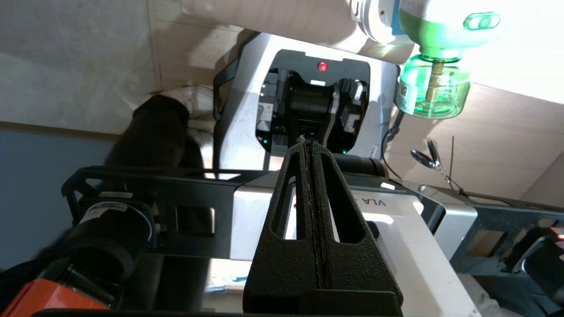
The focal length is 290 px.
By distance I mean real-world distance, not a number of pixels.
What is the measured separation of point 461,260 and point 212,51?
3.104 ft

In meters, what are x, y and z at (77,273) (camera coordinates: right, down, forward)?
(-0.218, 0.120, 0.311)

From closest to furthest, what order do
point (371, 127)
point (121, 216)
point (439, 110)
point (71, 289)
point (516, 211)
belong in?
point (439, 110), point (71, 289), point (121, 216), point (516, 211), point (371, 127)

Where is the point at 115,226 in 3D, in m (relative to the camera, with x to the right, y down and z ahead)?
(-0.202, 0.080, 0.355)

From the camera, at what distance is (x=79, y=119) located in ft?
3.915

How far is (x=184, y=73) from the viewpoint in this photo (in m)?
1.071

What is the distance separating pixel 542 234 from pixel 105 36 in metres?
1.261

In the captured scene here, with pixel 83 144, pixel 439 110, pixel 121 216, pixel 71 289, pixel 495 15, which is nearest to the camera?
pixel 495 15

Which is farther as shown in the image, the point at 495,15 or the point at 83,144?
the point at 83,144

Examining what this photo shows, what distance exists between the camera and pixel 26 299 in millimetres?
281

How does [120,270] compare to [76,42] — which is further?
[76,42]

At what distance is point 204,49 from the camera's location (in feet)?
3.335

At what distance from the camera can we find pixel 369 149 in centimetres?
98.2

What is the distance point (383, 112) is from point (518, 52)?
0.648 meters

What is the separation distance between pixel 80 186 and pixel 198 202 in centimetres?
16.0

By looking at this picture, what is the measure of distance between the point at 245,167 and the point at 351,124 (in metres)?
0.390

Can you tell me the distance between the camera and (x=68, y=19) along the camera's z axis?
0.954 metres

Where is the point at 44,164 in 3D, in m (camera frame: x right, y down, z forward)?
(-0.876, 0.008, 1.076)

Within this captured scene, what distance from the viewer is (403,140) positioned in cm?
121.6

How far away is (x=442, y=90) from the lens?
192 millimetres

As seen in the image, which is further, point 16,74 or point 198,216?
point 16,74

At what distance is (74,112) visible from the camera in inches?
46.16

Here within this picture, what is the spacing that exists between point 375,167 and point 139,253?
1.310 ft
